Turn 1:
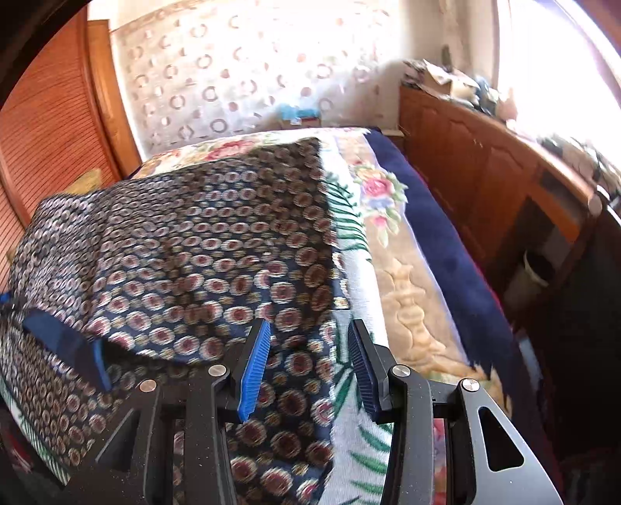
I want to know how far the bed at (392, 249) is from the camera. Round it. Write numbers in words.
two feet
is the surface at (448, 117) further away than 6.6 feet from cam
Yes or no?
no
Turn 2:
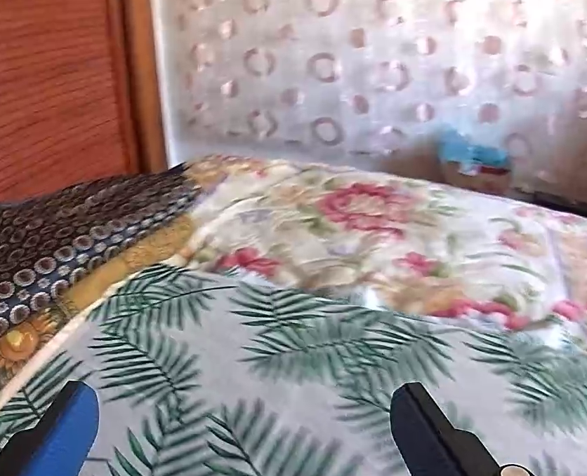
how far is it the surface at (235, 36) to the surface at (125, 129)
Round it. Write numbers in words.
three feet
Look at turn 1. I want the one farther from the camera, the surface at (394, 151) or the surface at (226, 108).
the surface at (226, 108)
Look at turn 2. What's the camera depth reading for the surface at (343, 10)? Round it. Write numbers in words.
six feet
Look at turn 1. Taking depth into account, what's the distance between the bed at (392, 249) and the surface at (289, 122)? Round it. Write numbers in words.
five feet
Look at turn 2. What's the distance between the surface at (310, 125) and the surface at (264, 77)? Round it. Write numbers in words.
one foot
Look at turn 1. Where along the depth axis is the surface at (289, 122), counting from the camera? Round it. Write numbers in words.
five feet
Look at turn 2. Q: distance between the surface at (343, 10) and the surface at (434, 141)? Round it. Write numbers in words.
two feet
